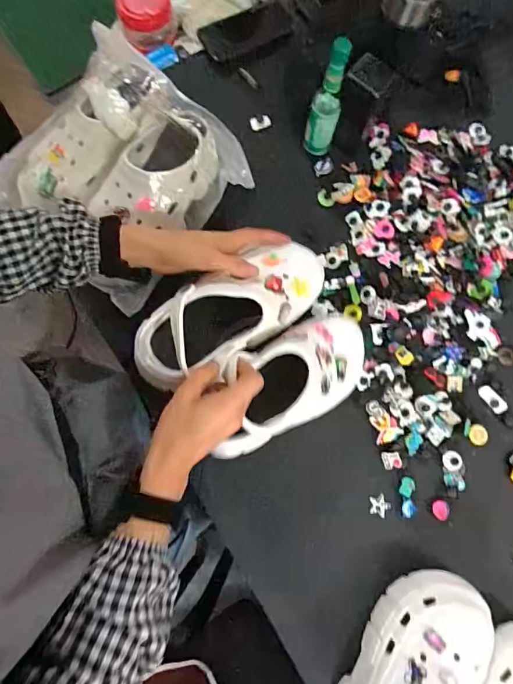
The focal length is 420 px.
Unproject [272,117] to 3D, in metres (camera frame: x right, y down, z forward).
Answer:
(0.025, -0.346, 0.649)

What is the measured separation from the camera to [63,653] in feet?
1.02

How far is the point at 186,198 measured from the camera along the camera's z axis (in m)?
0.57

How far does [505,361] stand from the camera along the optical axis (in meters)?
0.60

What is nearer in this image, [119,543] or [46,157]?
[119,543]

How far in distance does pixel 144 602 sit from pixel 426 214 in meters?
0.59

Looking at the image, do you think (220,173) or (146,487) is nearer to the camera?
(146,487)

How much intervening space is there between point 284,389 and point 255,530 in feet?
0.77

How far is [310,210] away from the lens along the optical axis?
0.64 metres

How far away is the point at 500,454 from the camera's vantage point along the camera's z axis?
1.912 ft

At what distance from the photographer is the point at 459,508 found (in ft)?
1.87

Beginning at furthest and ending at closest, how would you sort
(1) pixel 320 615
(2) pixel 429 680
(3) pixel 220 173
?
(3) pixel 220 173
(1) pixel 320 615
(2) pixel 429 680

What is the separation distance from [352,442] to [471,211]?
0.38 metres

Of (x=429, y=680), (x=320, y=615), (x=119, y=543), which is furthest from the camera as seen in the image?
(x=320, y=615)

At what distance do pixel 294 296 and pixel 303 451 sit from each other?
23.0 cm

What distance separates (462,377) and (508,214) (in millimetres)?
257

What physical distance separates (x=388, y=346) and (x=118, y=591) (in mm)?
441

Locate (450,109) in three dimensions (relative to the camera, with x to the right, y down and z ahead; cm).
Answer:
(33.7, -40.3, 73.1)

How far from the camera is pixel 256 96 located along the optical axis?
2.125 feet

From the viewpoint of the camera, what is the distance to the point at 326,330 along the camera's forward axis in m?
0.53

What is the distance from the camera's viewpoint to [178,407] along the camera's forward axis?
404mm

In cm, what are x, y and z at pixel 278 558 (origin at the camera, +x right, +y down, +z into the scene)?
(3.1, 29.6, 57.6)
